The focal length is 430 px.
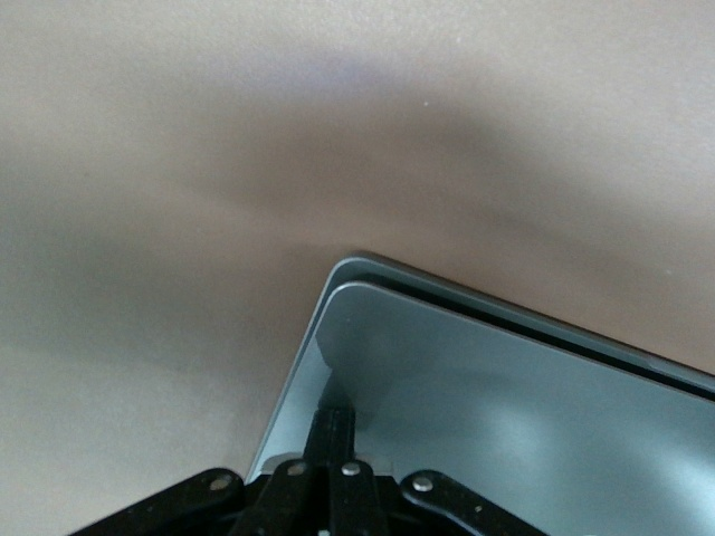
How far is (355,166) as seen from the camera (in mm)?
132

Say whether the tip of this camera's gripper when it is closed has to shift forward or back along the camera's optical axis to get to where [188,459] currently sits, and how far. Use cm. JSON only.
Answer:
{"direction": "forward", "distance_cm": 3.1}

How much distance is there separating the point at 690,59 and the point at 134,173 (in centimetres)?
16.3

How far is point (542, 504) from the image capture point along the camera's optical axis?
20.3 cm

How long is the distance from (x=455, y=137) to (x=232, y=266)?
0.084m

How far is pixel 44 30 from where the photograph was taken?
114 millimetres

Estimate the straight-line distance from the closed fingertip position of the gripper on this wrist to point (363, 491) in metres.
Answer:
0.060

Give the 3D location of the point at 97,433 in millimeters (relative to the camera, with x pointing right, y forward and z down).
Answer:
(-115, 188, 70)

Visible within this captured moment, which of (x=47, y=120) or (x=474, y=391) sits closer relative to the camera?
(x=47, y=120)

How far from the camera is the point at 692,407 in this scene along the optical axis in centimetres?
17.4

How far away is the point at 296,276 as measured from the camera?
0.493ft

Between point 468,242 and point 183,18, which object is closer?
point 183,18

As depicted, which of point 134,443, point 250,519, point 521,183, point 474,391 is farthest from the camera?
point 134,443

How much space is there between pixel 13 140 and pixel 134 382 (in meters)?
0.096

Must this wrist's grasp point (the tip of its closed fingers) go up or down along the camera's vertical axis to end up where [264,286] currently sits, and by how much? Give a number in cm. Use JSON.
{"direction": "up", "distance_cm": 5.7}

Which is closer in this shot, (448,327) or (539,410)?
(448,327)

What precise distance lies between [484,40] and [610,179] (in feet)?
0.193

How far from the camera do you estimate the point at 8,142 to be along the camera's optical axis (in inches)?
5.02

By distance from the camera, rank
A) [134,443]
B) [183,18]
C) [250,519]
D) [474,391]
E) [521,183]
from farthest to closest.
1. [134,443]
2. [474,391]
3. [521,183]
4. [183,18]
5. [250,519]

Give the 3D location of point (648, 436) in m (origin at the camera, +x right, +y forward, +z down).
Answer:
(0.122, 0.182, 0.069)

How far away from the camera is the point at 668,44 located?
0.116m

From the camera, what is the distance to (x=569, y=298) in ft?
0.510

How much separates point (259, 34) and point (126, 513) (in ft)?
0.402

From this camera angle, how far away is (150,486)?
0.673 feet

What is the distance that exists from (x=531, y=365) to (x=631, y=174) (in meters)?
0.075

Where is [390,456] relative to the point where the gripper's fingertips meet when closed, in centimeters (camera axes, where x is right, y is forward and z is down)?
(2.3, 2.0, 1.6)

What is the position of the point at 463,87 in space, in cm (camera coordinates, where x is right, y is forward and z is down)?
(2.9, 12.1, -5.2)
